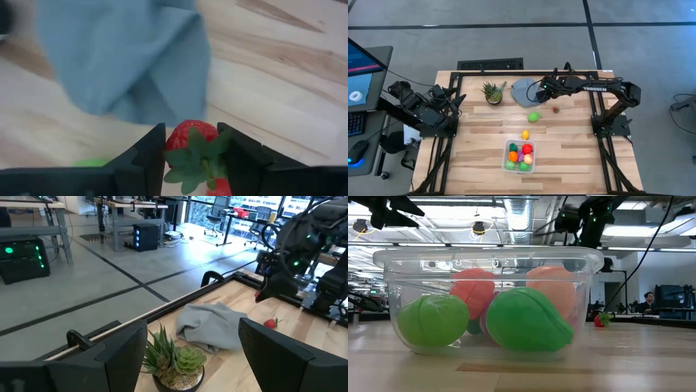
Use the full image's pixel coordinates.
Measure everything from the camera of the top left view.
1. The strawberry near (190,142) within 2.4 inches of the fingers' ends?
yes
